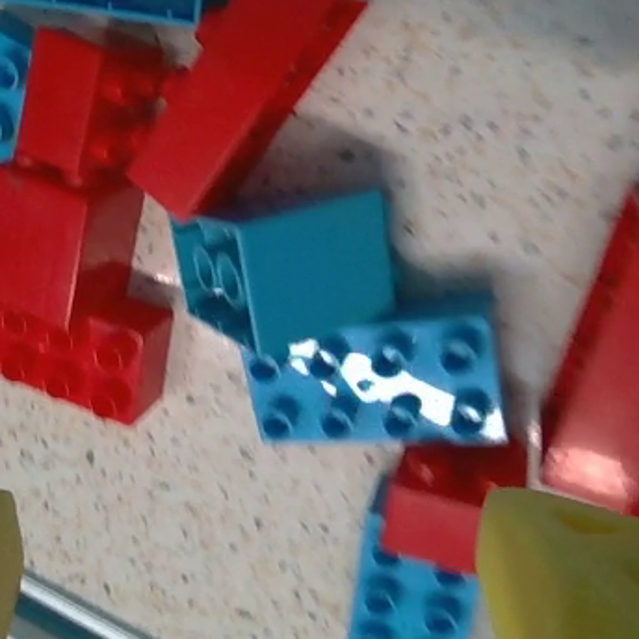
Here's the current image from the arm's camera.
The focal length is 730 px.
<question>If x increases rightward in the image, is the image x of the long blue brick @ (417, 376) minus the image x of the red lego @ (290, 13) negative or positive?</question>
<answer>positive</answer>
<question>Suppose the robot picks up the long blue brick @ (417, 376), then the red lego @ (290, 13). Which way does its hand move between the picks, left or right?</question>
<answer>left</answer>
